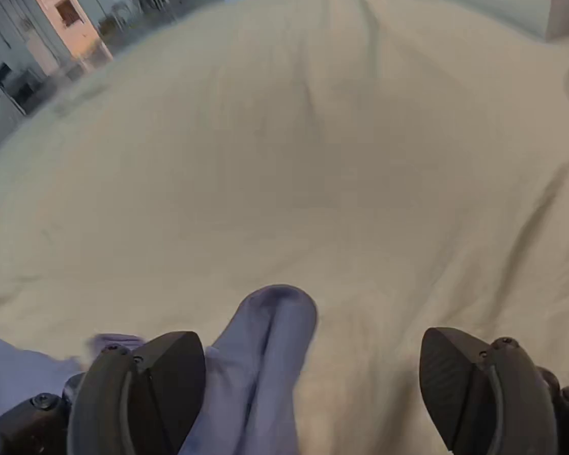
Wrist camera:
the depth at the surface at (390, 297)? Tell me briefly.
133 mm or so.
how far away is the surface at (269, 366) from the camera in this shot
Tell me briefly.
Roughly 129 mm from the viewpoint.
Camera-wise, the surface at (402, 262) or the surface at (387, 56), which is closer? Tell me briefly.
That would be the surface at (402, 262).
